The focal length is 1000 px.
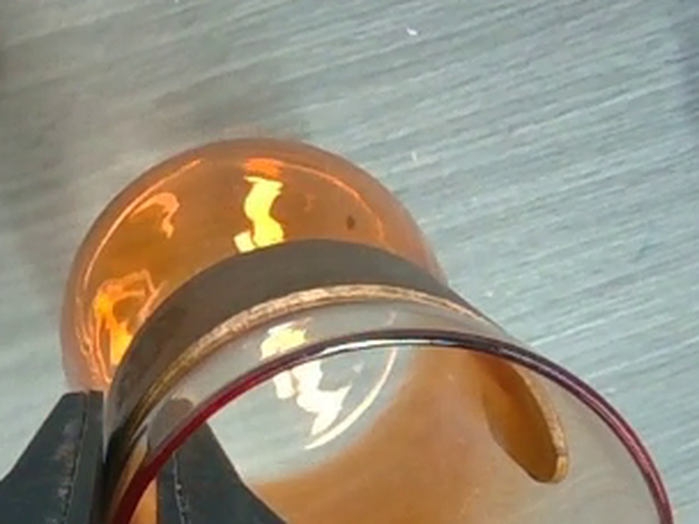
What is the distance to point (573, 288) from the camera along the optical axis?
0.33 meters

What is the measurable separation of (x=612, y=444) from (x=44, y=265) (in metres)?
0.19

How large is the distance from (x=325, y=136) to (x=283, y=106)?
1.5 centimetres

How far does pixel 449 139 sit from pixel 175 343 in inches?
7.47

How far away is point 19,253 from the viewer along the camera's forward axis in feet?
0.91

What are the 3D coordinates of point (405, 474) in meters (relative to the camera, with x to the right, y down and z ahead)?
(0.009, 0.035, 0.168)

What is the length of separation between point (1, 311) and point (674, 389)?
0.22m

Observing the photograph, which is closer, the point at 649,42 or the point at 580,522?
the point at 580,522

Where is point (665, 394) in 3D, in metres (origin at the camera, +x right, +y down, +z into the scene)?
(0.100, 0.044, 0.350)

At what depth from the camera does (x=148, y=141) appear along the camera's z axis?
28.4cm

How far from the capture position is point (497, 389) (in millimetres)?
159

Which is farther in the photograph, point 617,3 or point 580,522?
point 617,3

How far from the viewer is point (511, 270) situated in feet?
1.07

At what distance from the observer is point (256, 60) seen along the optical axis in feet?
0.95

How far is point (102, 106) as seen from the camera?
0.912 ft

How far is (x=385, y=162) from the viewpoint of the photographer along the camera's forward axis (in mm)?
307

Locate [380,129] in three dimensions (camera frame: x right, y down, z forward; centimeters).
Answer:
(0.8, -3.9, 30.5)

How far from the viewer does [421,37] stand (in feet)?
1.00

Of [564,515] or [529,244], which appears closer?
[564,515]

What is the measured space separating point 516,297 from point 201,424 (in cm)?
22.3
